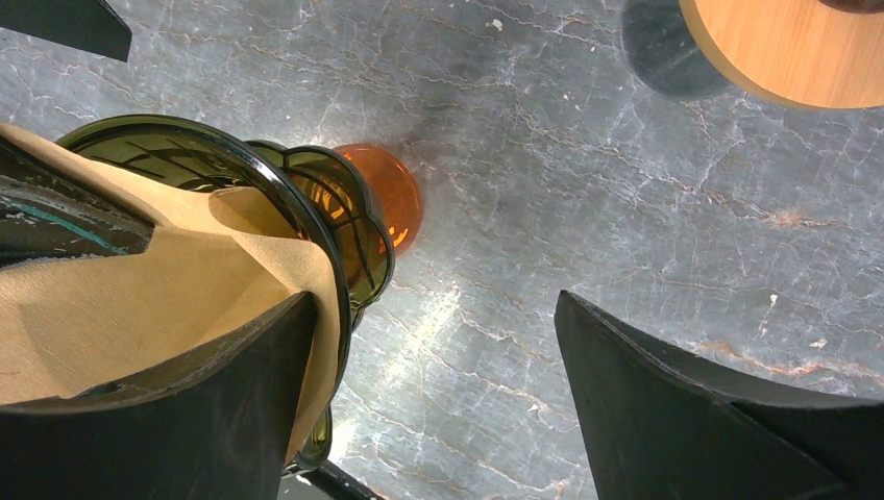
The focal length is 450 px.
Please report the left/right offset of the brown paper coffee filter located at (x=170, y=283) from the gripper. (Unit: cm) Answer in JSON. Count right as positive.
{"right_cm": -8}
